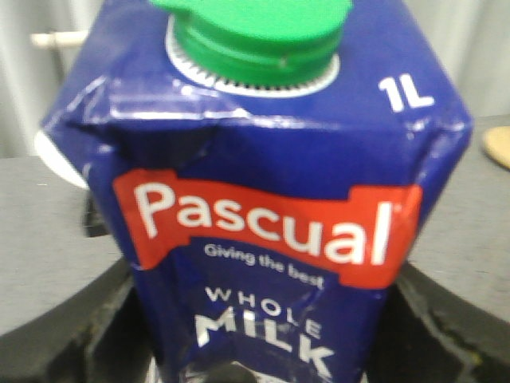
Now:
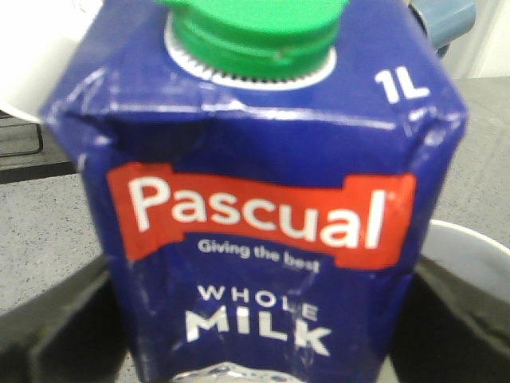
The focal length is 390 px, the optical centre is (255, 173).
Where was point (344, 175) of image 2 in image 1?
moved
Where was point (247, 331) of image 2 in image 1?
moved
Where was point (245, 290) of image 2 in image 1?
moved
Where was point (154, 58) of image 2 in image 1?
moved
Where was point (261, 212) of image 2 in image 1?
moved
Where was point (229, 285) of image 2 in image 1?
moved
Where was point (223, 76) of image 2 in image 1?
moved
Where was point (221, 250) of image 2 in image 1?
moved
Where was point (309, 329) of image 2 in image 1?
moved
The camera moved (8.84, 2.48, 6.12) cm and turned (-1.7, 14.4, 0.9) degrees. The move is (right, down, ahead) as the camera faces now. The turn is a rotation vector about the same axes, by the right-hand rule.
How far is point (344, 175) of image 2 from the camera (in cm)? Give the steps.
In image 1: it moved, so can't triangulate
Depth ~ 5.6 cm
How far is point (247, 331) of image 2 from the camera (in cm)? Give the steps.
In image 1: it moved, so can't triangulate
Depth ~ 7.9 cm
